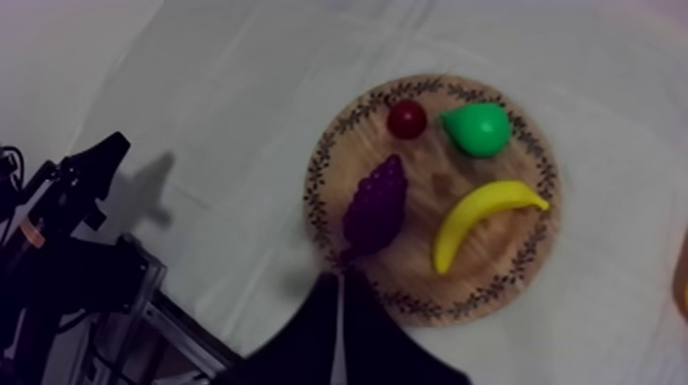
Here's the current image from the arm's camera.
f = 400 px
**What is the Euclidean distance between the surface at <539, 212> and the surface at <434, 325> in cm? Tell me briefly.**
Best guess: 16.8 cm.

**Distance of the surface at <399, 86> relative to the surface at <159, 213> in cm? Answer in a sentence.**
The distance is about 38.2 cm.

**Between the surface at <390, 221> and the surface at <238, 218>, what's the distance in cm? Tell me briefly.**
approx 20.3 cm

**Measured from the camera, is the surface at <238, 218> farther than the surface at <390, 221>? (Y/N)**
Y

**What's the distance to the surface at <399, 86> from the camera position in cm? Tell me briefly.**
Looks like 47.5 cm.

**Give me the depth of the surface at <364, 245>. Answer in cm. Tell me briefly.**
43.2 cm.

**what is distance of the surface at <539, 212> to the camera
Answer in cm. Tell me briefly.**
40.7 cm or so.

